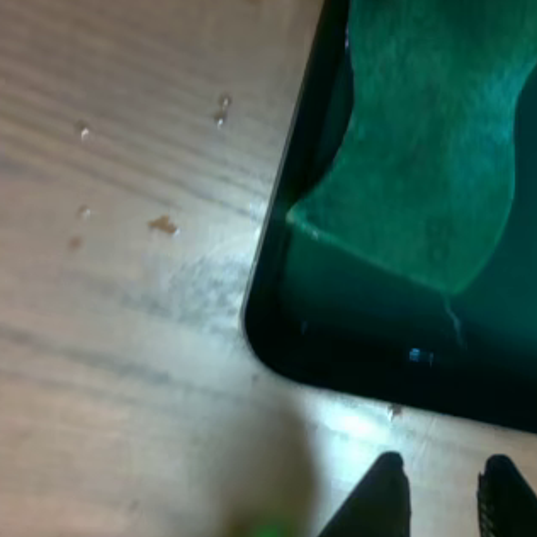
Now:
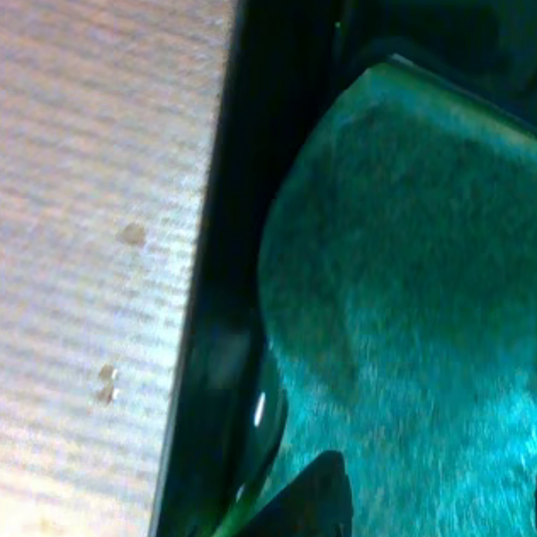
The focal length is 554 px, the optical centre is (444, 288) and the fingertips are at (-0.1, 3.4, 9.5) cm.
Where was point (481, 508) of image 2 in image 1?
[473, 165]
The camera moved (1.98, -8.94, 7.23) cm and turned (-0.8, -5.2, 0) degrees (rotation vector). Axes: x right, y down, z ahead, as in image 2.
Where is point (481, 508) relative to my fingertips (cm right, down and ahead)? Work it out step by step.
Same point in image 1: (473, 165)
Lens distortion: small
Corrected for the turn = (473, 165) rotated by (0.8, 5.2, 0) degrees = (524, 156)
Disparity in y = 156 − 508 = -352 px
Pixels from centre = 156 − 288 = -132 px
Depth = (focal length × move down − pixels from centre × move ahead) ÷ disparity = (554 × (-8.94) − (-132) × 7.23) ÷ (-352) = (-4952.76 − (-954.36)) ÷ (-352) = -3998.4 ÷ (-352) = 11.4 cm
Right of the camera = (x − centre x) × depth ÷ focal length = (481 − 444) × 11.4 ÷ 554 = 0.8 cm
Down from the camera = (y − centre y) × depth ÷ focal length = (508 − 288) × 11.4 ÷ 554 = 4.5 cm
Offset = (right, down, depth) − fingertips = (0.8, 4.5, 11.4) − (-0.1, 3.4, 9.5) = (0.9, 1.1, 1.9) cm
Would closing now pinch that exact spot? no
